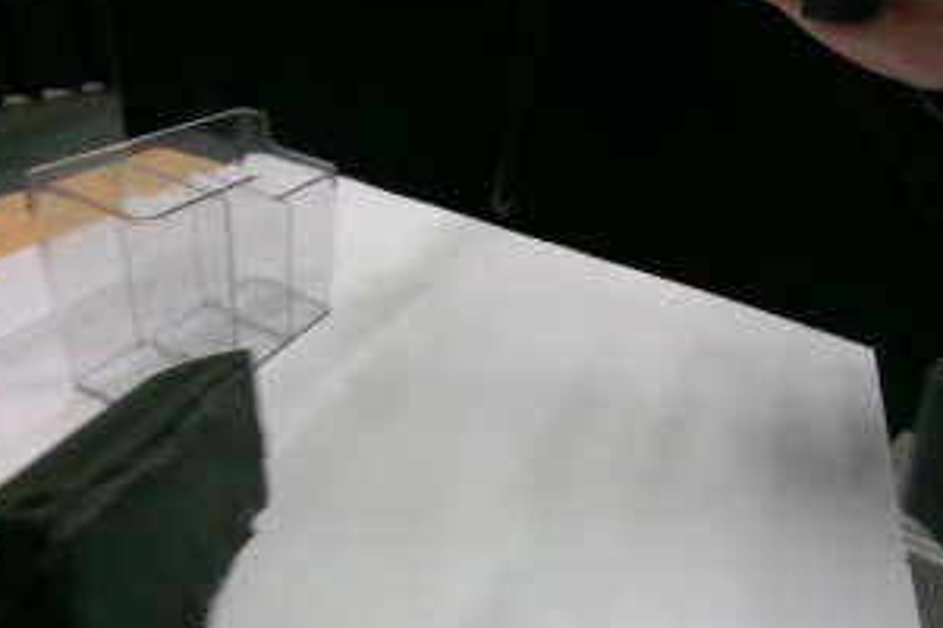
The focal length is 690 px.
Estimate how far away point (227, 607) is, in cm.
23.9
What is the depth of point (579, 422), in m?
0.358
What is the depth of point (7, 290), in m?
0.358
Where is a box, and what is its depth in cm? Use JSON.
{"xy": [177, 246], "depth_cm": 26.5}
